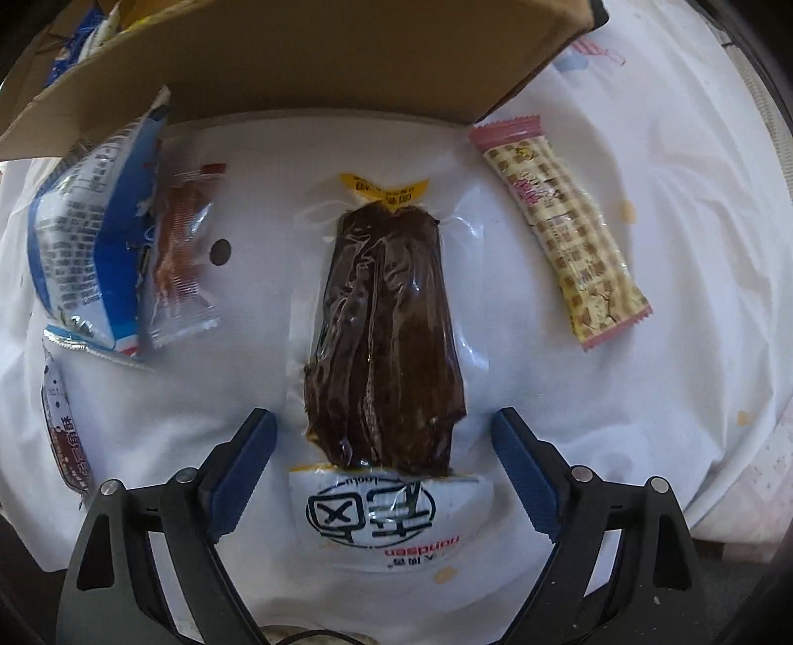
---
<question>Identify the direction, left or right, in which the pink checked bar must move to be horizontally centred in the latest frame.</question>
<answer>left</answer>
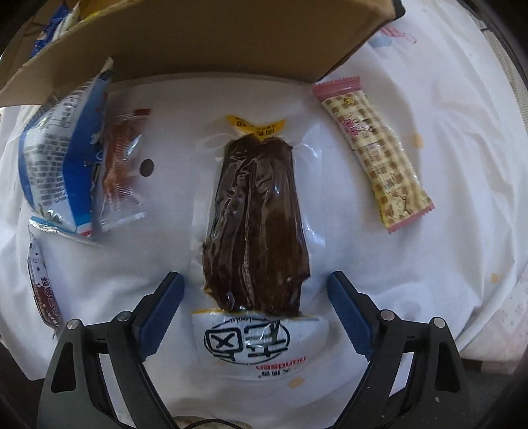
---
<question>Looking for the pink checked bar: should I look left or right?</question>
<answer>right</answer>
